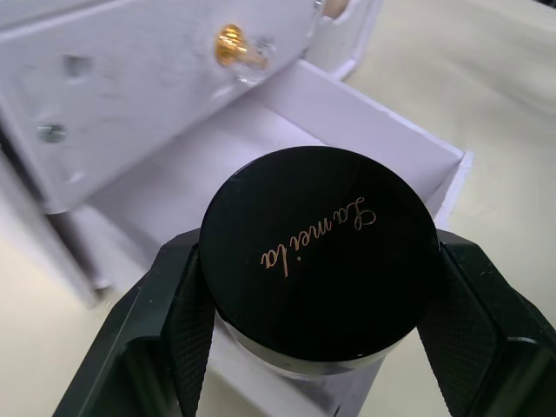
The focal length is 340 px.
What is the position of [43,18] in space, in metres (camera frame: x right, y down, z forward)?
(-0.058, -0.046, 0.083)

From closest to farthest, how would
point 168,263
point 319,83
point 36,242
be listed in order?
point 168,263
point 36,242
point 319,83

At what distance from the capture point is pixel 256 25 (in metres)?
0.149

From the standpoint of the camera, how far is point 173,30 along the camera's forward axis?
115 millimetres

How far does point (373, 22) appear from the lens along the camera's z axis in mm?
285

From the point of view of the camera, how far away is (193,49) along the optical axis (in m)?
0.126

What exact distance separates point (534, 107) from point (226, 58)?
1.155 ft

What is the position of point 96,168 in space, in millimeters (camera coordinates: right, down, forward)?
(-61, -13, 114)

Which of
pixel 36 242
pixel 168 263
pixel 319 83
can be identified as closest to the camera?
pixel 168 263

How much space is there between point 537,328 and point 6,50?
0.122 metres

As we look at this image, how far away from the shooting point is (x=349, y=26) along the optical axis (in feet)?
0.874

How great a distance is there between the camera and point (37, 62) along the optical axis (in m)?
0.084

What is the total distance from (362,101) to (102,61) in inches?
5.17

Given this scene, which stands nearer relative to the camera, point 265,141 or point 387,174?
point 387,174

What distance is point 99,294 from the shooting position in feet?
0.518

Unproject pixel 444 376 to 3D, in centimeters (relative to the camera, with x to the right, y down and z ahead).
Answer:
(3.5, 3.6, 7.2)

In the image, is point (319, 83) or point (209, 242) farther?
point (319, 83)

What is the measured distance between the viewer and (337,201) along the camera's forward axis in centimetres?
7.9

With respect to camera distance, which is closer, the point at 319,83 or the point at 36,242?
the point at 36,242

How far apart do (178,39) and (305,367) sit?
111mm

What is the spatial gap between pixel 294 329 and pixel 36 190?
88mm

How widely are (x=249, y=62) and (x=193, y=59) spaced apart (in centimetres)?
3.1

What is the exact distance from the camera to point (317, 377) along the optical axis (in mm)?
75
